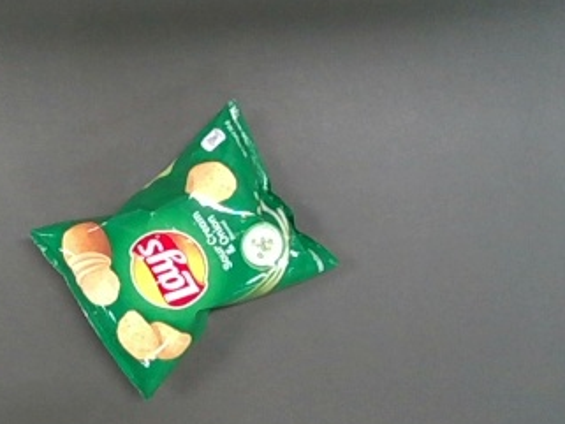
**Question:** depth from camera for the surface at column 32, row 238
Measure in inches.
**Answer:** The depth is 22.2 inches.

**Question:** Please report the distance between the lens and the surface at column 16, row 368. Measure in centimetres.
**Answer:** Around 57.0 centimetres.

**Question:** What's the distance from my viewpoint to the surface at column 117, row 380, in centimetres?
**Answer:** 58.1 centimetres, roughly.

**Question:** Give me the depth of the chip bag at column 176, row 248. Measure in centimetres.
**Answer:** 52.4 centimetres.

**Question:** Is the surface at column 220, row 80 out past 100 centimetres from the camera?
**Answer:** no

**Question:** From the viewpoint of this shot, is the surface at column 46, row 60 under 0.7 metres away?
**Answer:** yes

